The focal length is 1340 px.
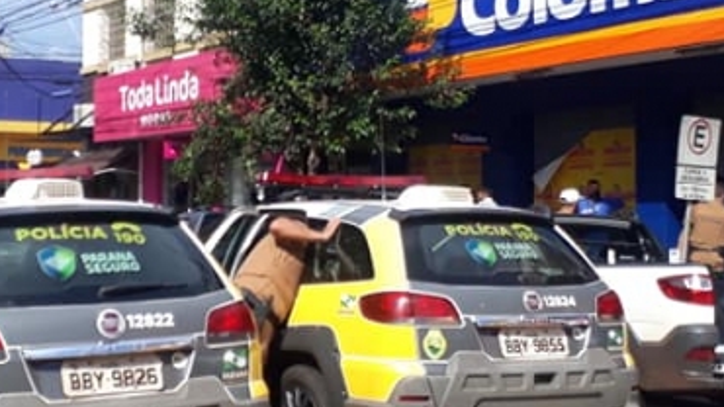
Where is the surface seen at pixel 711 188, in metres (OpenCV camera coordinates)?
(3.21, -0.14, 12.89)

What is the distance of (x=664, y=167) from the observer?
1808 cm

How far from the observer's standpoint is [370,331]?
734 centimetres

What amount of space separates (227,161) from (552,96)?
494 cm

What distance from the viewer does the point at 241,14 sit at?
16243 mm

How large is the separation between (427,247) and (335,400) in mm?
989

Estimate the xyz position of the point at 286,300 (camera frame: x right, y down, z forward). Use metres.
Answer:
(-0.45, 0.57, 7.93)

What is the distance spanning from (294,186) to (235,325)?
7.90m

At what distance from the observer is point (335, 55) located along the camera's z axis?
16.5 metres

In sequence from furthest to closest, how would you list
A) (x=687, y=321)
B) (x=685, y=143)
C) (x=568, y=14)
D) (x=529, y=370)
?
1. (x=568, y=14)
2. (x=685, y=143)
3. (x=687, y=321)
4. (x=529, y=370)

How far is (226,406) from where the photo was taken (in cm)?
580

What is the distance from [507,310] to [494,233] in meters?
0.57

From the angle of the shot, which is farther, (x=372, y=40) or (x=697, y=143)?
(x=372, y=40)

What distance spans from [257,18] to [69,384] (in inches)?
445

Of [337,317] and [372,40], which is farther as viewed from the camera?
[372,40]

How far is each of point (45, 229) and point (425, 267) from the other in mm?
2365

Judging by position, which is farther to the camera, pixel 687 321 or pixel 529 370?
pixel 687 321

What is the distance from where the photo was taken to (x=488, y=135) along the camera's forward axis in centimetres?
2073

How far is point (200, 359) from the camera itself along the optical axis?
5783 mm

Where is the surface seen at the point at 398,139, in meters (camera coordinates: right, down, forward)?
(0.47, -0.84, 17.90)

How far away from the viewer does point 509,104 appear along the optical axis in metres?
20.3

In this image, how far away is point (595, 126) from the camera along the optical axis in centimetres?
1924

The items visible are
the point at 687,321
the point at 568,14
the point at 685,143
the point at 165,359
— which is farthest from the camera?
the point at 568,14
